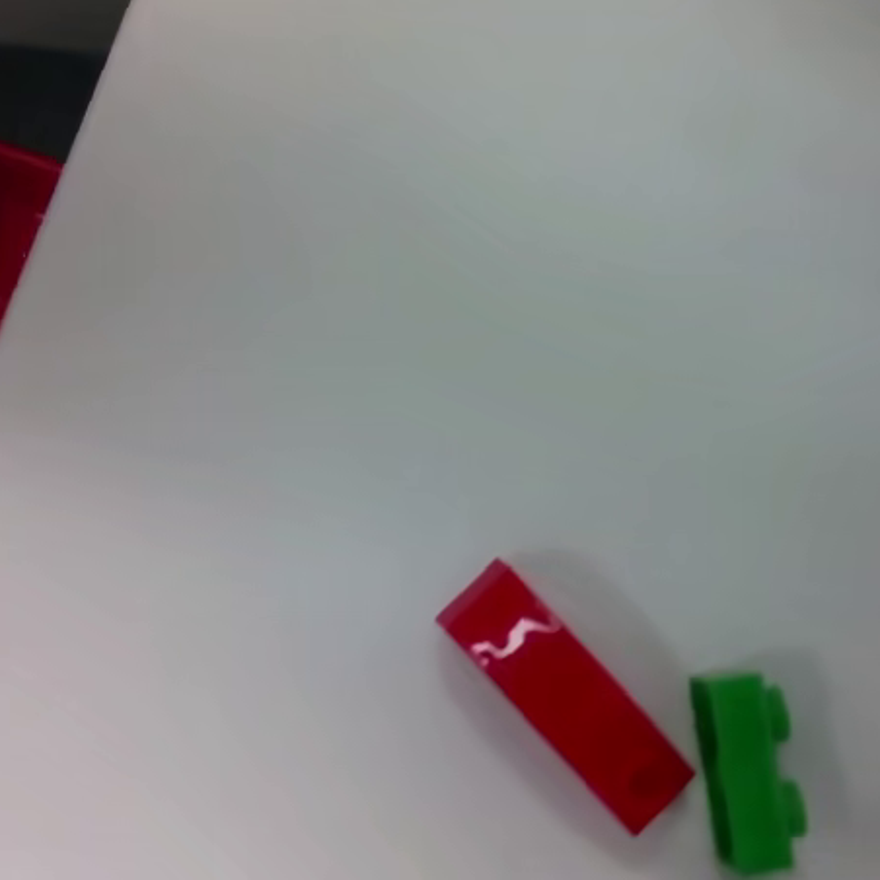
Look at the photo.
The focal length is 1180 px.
true width of the red block near <499, 622>: 1.5 cm
the red block near <499, 622> major axis length: 4.8 cm
